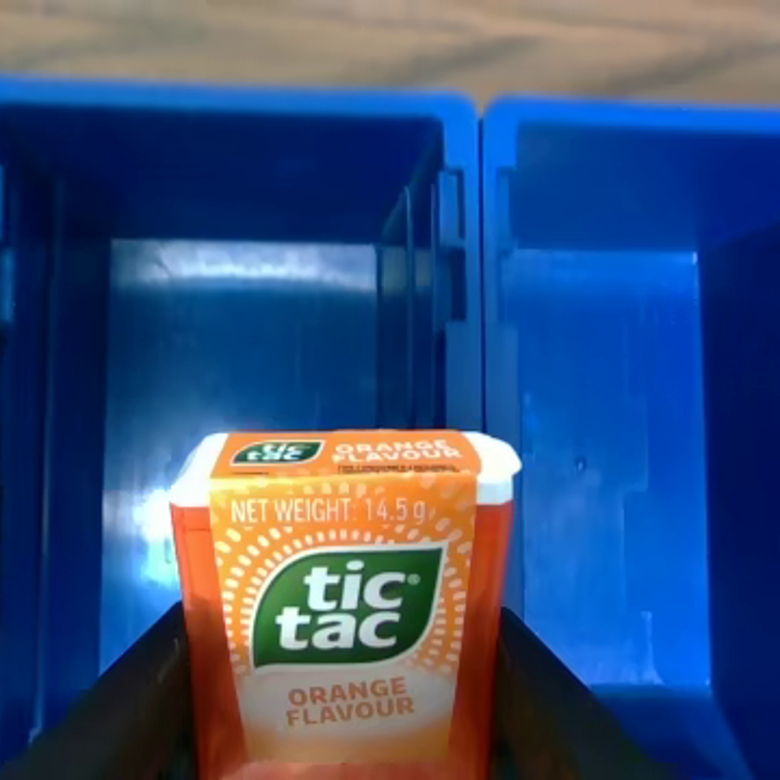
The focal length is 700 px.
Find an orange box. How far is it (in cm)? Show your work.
Location: (341, 527)
Opposite edges: (185, 605), (499, 605)
Size in the image = 499 - 185 = 314 px
Actual size ≈ 3.5 cm
Depth = focal length * actual size / size in the image = 700 * 3.5 / 314 = 7.8 cm
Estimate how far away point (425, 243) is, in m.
0.146
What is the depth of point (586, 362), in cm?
21.7
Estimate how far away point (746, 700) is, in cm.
19.4
